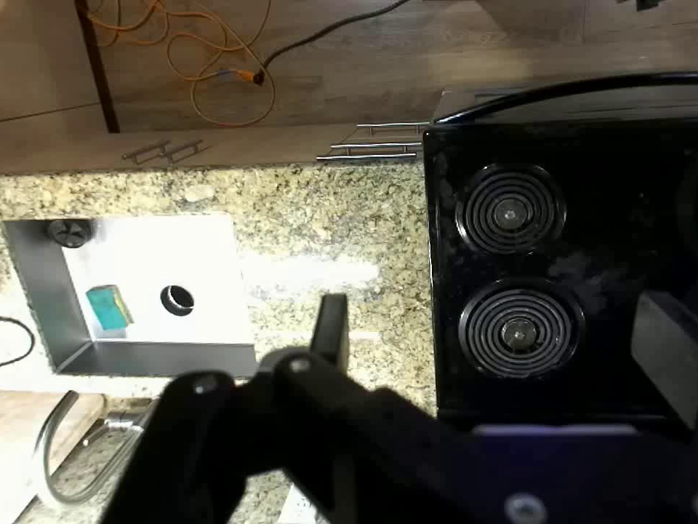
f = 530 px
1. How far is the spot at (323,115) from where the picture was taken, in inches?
Around 73.0 in.
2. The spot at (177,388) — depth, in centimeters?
Around 10.9 cm.
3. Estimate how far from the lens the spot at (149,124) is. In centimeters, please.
Around 201.7 cm.
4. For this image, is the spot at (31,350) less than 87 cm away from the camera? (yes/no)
No.
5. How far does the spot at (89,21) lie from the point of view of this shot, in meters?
Around 1.912 m.
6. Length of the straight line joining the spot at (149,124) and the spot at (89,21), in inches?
Around 14.7 in.
